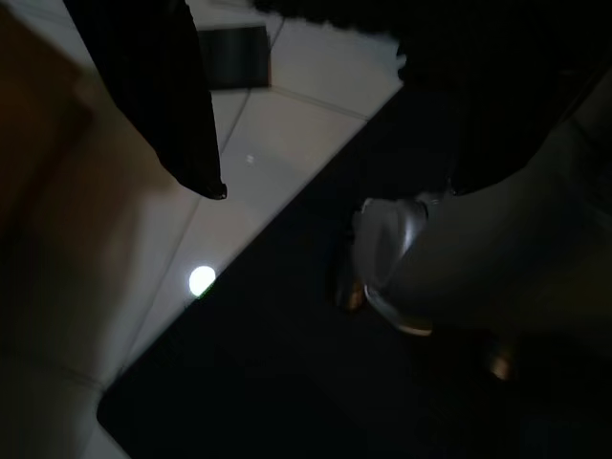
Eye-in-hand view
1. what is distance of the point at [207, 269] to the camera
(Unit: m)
About 0.612 m.
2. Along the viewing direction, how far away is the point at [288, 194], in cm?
The point at [288, 194] sits about 65.5 cm away.
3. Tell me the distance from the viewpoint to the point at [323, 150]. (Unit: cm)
Around 68.8 cm.
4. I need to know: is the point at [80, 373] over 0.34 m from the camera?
Yes
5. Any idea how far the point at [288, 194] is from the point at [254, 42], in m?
Straight line: 0.335 m.
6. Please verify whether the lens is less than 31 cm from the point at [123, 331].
No
